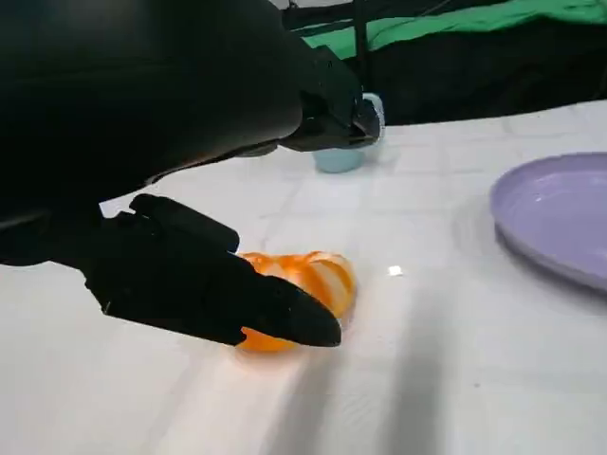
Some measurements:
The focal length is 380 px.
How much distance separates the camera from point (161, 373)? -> Approx. 27 centimetres
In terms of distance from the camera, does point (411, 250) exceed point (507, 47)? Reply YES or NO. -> NO
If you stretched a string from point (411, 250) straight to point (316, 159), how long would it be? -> Approx. 22 centimetres
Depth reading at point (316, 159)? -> Approx. 51 centimetres
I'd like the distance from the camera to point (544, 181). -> Approx. 35 centimetres
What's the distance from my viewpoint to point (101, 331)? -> Approx. 32 centimetres
